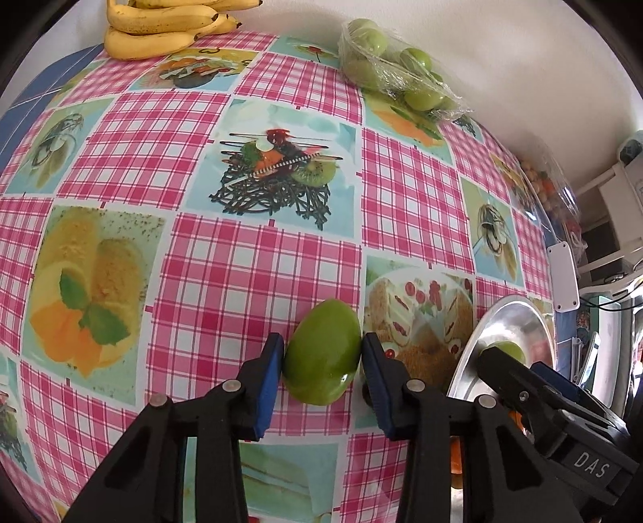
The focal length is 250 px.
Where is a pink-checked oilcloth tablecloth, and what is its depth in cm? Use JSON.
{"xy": [257, 266], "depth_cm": 14.2}
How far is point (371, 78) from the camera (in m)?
0.203
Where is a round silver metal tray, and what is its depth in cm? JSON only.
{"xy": [519, 318], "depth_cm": 18.8}
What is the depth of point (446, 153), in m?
0.238
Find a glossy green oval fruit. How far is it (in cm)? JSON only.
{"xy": [324, 354], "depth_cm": 10.7}
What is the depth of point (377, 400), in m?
0.083
